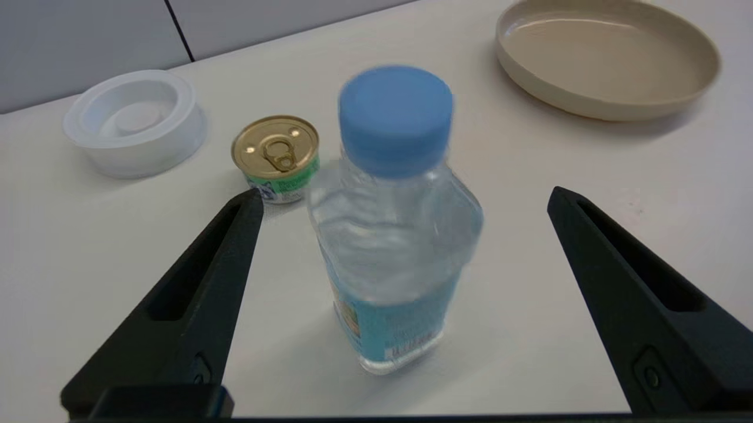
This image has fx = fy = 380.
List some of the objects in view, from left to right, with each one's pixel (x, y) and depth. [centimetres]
white plastic container: [142, 123]; 33.2 cm
small tin can: [277, 155]; 29.1 cm
clear plastic bottle: [396, 230]; 12.3 cm
beige round tray: [606, 60]; 41.5 cm

